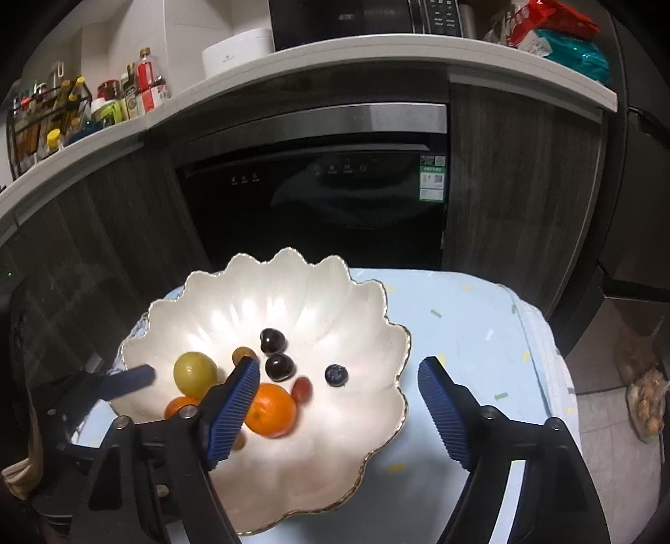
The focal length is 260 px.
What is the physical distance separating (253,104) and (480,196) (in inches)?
16.95

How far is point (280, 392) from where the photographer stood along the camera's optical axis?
0.188m

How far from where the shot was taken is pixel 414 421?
191 mm

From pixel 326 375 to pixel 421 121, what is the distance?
1.243 ft

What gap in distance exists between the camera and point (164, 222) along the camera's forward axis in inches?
20.35

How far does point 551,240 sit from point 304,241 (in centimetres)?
52.3

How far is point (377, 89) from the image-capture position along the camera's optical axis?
304 mm

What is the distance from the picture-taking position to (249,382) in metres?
0.100

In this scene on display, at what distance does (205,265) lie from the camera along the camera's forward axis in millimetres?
656

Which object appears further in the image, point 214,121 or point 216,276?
point 214,121

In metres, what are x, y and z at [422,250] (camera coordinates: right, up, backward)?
(0.164, 0.077, -0.483)

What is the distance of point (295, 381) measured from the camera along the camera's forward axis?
216mm

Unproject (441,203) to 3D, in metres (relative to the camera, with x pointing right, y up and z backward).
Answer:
(0.179, 0.151, -0.410)

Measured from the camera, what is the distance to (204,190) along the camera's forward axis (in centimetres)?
49.7

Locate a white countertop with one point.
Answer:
(335, 55)

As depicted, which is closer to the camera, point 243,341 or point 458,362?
point 458,362

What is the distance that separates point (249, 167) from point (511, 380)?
0.534m

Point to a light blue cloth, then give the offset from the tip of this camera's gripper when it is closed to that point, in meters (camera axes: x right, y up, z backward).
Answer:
(468, 327), offset (0.140, -0.005, -0.124)

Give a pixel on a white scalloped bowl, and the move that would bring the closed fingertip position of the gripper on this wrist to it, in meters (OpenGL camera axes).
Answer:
(369, 327), offset (0.026, 0.002, -0.099)

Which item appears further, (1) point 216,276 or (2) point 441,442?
(1) point 216,276

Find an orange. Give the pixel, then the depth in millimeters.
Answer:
(272, 410), 178 millimeters

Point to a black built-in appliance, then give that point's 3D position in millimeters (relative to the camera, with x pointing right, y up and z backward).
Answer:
(318, 201), at (-40, 167, -467)

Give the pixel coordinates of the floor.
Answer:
[611, 439]
